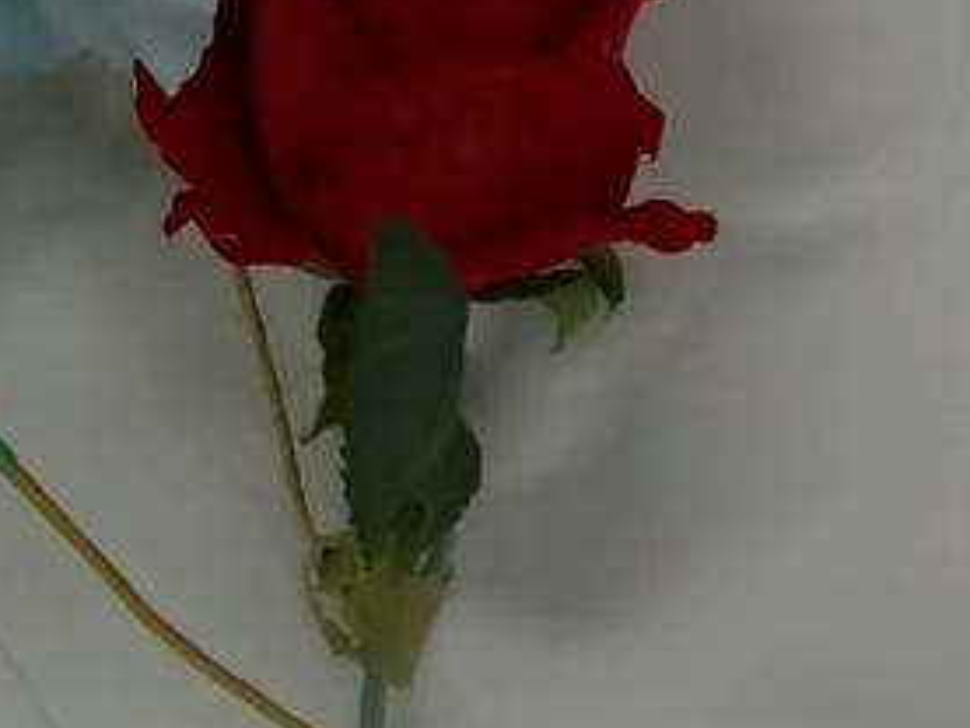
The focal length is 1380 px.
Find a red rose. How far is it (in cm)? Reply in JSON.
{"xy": [481, 78], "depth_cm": 18.1}
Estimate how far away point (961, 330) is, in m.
0.24
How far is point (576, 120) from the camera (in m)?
0.19
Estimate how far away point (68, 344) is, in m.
0.28
